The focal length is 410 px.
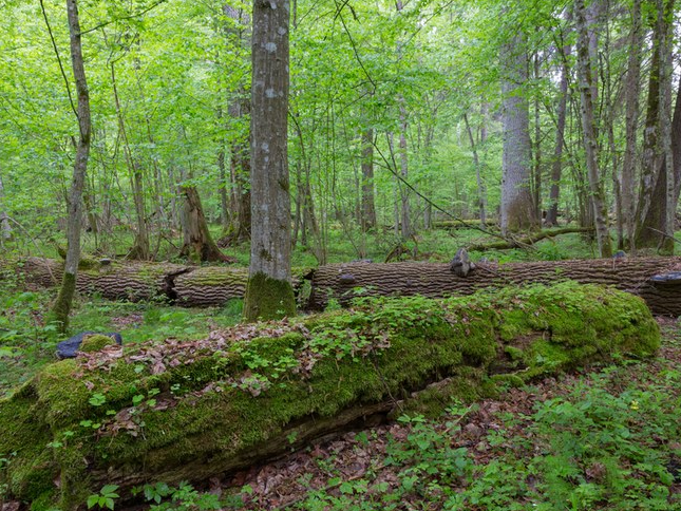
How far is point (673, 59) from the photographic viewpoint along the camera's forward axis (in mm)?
9080

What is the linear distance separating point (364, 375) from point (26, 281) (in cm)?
853

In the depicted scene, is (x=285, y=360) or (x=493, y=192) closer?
(x=285, y=360)

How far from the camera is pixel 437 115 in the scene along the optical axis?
56.8 ft

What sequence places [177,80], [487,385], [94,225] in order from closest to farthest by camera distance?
1. [487,385]
2. [177,80]
3. [94,225]

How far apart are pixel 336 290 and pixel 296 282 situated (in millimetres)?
773

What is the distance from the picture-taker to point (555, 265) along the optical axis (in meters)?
7.17

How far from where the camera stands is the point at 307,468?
3183 mm

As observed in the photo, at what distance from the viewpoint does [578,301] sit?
5014mm

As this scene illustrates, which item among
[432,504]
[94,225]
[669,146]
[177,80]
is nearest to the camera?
[432,504]

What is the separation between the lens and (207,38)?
10.0 metres

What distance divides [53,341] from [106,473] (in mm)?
3509

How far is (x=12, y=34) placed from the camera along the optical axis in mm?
10101

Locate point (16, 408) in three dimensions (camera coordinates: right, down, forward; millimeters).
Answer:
(-2392, 1128, 3008)

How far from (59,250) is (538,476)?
938cm

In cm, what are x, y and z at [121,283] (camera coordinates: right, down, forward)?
(-450, 58, 841)

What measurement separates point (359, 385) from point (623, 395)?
87.5 inches

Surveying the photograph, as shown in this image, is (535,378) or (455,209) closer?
(535,378)

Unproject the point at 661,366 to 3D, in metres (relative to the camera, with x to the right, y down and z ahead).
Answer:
(3.59, 1.25, 4.50)

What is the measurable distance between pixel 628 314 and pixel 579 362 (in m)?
1.13

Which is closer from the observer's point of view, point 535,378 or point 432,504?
point 432,504

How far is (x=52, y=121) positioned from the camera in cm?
988

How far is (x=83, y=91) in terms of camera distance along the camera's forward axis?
557 cm
